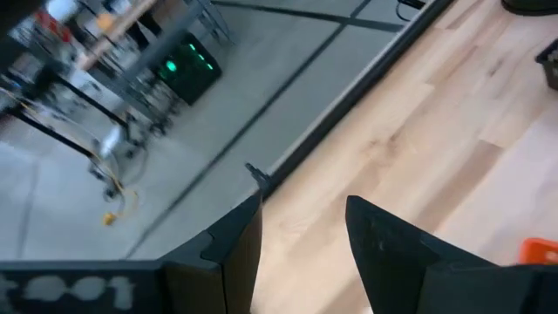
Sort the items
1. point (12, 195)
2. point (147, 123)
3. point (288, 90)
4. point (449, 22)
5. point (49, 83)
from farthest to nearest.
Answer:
1. point (12, 195)
2. point (147, 123)
3. point (49, 83)
4. point (288, 90)
5. point (449, 22)

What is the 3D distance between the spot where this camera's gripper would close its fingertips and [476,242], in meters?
0.289

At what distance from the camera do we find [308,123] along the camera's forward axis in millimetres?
1841

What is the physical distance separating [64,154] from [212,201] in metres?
3.255

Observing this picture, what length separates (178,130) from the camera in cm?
274.4

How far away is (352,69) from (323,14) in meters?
0.890

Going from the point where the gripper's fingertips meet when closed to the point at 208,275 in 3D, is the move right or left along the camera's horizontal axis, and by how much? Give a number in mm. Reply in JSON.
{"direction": "left", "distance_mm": 22}

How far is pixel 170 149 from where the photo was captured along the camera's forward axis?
2.627 m

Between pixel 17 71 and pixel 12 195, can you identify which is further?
pixel 12 195

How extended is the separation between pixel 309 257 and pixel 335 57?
1.934m

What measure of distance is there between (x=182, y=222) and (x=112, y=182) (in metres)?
1.283

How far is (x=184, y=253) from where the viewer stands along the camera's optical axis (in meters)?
0.063

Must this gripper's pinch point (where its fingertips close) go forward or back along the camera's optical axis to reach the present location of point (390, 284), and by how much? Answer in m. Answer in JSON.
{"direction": "back", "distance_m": 0.037}

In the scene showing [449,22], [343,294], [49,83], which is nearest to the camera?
[343,294]

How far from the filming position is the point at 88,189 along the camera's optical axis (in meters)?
3.026

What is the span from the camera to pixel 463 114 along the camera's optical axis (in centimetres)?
38.7

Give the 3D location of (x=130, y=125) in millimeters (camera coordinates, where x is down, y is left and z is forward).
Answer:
(-407, 1767, 3290)

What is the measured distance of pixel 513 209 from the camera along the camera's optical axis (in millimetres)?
302

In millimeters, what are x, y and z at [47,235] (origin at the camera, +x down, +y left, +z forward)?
(795, 2471, 2952)

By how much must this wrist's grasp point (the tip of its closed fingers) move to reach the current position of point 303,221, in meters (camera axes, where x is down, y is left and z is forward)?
(0.075, -0.024, 0.317)

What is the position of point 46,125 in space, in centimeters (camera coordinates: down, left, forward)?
(-37.5, 253.5, 301.7)

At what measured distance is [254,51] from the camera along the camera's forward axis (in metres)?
2.774

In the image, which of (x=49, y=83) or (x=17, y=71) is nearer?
(x=17, y=71)

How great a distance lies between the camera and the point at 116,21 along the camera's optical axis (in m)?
2.489

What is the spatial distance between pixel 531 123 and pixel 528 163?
57mm

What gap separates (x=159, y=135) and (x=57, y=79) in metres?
1.013

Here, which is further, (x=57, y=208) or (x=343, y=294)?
(x=57, y=208)
